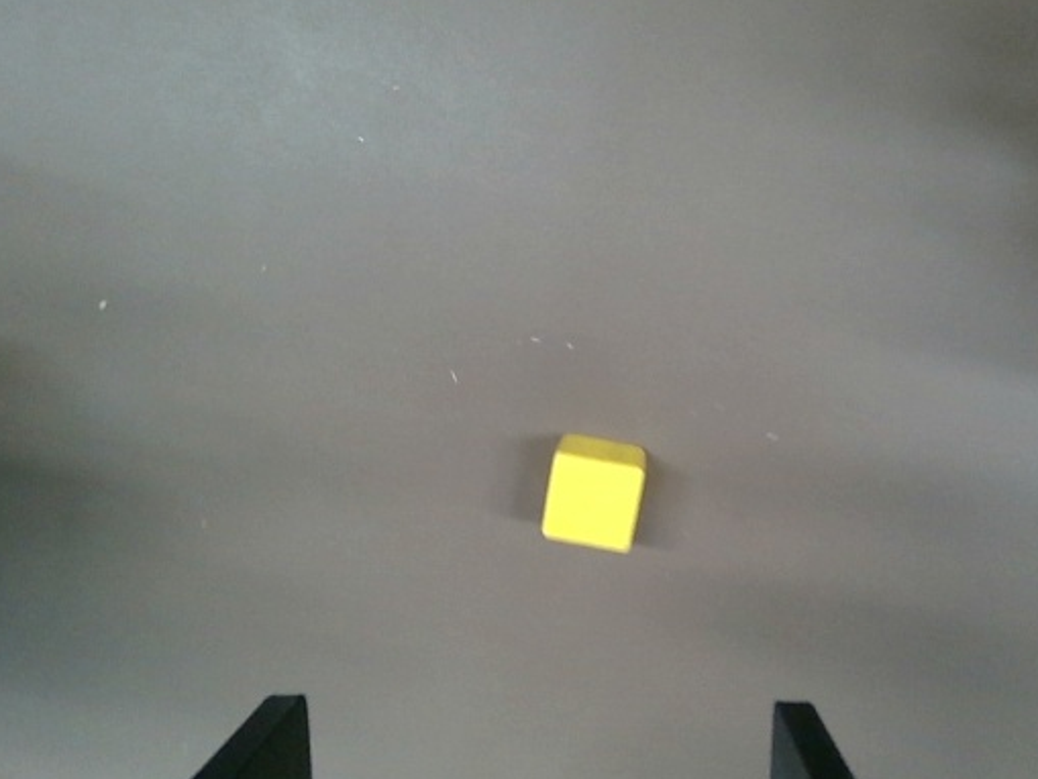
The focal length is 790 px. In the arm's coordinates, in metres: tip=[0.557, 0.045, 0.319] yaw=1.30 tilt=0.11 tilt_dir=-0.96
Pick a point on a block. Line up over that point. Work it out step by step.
Block: at (598, 476)
Spot straight below the gripper: (612, 427)
Gap right in the picture ~ -0.006 m
Gap up in the picture ~ -0.018 m
Picture right, in the arm's axes = (cos(yaw), sin(yaw)) = (cos(1.30), sin(1.30)) = (0.267, 0.964)
Picture up, in the arm's axes = (-sin(yaw), cos(yaw)) = (-0.964, 0.267)
Move = gap right * picture right + gap up * picture up = -0.006 * (0.267, 0.964) + (-0.018) * (-0.964, 0.267) = (0.016, -0.011) m
Target = tip + move = (0.557, 0.045) + (0.016, -0.011) = (0.573, 0.034) m
Distance to move = sqrt(0.016**2 + (-0.011)**2) = 0.019 m
Lined up before moving (within 0.02 m)? 0.019 < 0.02, so yes
